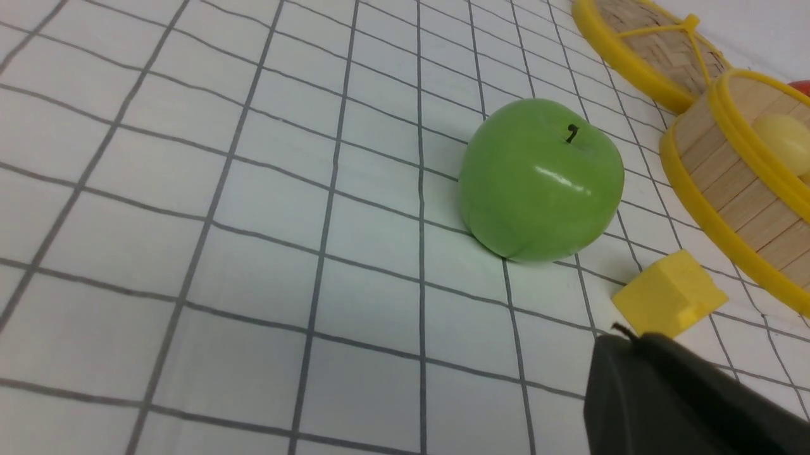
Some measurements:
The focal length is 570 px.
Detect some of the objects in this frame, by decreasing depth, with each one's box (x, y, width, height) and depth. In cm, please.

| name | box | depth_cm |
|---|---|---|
| yellow-rimmed wooden basket | [572, 0, 160, 114] | 53.8 |
| yellow-rimmed wooden basket | [661, 70, 149, 246] | 38.5 |
| yellow block | [612, 250, 116, 87] | 28.4 |
| green apple | [459, 99, 165, 162] | 25.2 |

